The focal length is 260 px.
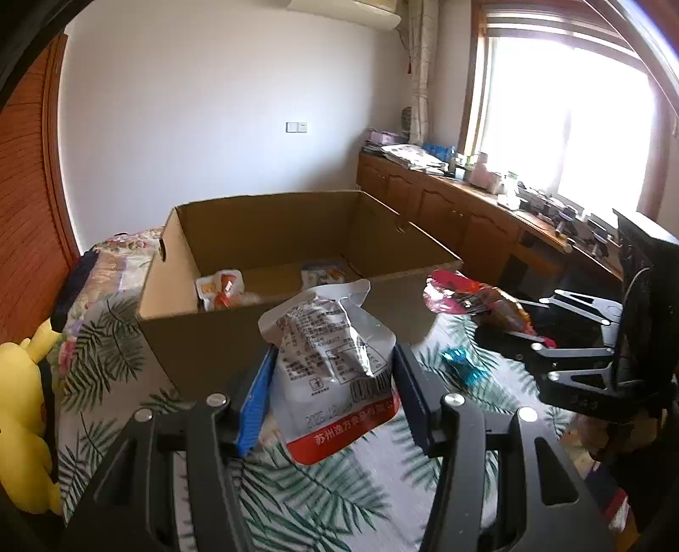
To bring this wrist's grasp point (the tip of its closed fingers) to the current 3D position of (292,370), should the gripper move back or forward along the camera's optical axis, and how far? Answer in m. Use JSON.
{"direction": "back", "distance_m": 0.032}

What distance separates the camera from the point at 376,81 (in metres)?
1.757

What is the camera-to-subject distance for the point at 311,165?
2033mm

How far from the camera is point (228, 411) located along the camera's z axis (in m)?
0.071

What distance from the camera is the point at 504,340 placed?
0.146 meters

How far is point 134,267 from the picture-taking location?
0.768 meters

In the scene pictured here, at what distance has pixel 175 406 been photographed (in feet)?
0.677

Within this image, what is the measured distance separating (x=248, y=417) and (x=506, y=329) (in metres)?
0.165

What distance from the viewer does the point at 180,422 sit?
0.065 meters

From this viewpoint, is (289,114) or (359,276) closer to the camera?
(359,276)

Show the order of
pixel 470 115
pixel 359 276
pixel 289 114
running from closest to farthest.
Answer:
pixel 359 276
pixel 470 115
pixel 289 114

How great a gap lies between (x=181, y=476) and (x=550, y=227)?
1596 millimetres

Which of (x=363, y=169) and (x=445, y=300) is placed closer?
(x=445, y=300)

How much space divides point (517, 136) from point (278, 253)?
6.039 ft

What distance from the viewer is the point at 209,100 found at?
134.8 centimetres

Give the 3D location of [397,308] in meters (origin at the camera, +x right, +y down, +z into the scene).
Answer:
(0.059, 0.026, 0.250)

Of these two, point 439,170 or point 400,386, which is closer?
point 400,386

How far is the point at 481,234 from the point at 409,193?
63.7 centimetres

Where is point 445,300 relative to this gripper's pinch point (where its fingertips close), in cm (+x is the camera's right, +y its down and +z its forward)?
(7.4, -2.2, 3.5)

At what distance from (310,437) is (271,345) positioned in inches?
1.75

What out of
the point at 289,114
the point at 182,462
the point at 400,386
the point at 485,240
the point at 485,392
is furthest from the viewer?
the point at 289,114

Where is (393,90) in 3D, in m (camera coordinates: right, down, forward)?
(0.509, -1.735, 1.858)

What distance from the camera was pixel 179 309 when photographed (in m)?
0.242

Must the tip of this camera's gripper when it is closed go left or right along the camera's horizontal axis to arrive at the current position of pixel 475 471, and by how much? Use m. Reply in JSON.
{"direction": "right", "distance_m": 0.034}

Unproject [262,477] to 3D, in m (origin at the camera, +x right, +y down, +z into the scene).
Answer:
(-0.064, 0.167, 0.169)

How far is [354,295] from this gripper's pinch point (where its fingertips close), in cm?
2.9

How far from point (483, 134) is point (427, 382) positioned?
211.1 cm
